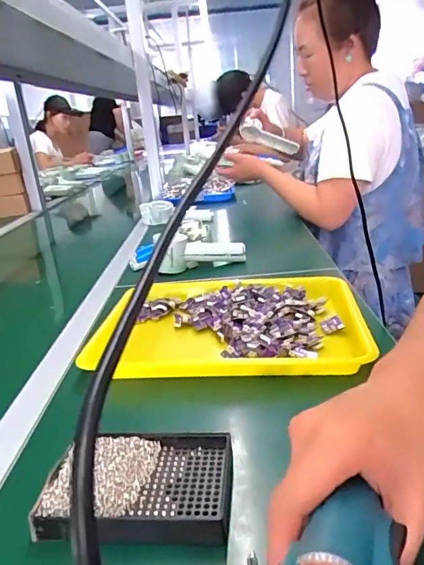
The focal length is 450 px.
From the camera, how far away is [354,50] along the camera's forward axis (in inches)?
40.05

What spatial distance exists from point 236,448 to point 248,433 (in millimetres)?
26

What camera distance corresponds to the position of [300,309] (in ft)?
1.99

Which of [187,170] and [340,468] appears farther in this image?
[187,170]

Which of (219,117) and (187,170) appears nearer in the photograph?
(187,170)

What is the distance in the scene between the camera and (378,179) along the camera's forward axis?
1078mm

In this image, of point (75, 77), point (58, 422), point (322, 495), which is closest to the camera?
point (322, 495)

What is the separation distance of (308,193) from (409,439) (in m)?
0.95

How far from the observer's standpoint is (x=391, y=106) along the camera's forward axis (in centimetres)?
99.7

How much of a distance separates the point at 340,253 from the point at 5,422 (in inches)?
34.61

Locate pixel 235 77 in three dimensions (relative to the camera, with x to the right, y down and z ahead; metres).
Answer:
(0.119, -1.053, 2.325)

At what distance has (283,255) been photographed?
1.21 m

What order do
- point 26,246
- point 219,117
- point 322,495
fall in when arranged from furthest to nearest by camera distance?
point 219,117 → point 26,246 → point 322,495

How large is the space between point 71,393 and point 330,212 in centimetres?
82.1

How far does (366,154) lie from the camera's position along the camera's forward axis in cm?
104.0

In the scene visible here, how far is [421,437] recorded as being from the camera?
240mm

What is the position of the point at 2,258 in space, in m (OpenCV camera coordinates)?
(-0.716, -0.082, 1.552)

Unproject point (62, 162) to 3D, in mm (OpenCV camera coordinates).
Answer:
(-892, -715, 2708)

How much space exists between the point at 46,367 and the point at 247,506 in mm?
313

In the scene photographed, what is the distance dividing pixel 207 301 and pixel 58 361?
0.702 ft

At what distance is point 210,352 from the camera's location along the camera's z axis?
57.2cm

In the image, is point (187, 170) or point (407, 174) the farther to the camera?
point (187, 170)

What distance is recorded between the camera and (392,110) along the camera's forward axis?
3.317ft
